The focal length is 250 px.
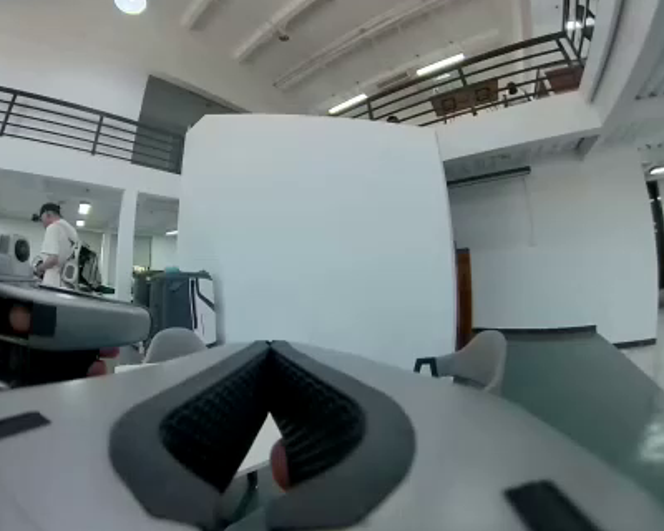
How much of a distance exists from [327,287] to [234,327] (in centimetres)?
124.6

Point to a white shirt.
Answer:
(57, 246)

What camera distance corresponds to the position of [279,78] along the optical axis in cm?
493.3

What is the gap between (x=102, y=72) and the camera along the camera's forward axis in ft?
7.217

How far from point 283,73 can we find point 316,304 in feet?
18.581

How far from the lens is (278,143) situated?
218.7 cm

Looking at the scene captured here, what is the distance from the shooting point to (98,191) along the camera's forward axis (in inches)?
105.44

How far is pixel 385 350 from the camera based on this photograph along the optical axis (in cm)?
169.5

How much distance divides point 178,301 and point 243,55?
5078 mm

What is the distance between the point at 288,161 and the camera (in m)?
2.110

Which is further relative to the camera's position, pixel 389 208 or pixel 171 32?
pixel 171 32

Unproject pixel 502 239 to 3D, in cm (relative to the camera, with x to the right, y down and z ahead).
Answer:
(234.7, -27.6, 326.6)

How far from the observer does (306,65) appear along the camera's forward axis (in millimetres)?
4492

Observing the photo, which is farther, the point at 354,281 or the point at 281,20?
the point at 281,20

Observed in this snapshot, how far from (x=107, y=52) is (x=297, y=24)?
3640 millimetres

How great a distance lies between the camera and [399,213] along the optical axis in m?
1.628

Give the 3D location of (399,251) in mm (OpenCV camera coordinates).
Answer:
(432, -85, 1637)

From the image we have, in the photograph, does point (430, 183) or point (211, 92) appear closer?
point (430, 183)
